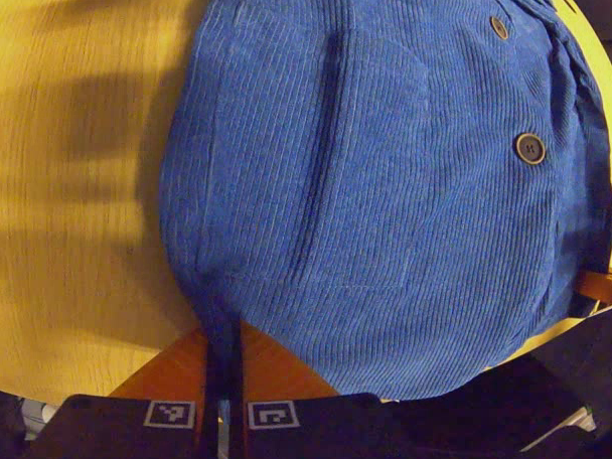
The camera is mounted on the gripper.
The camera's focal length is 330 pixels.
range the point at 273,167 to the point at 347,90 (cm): 4.8
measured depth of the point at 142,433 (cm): 5.4
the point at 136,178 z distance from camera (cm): 11.5
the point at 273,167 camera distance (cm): 12.3
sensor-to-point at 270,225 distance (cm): 12.6
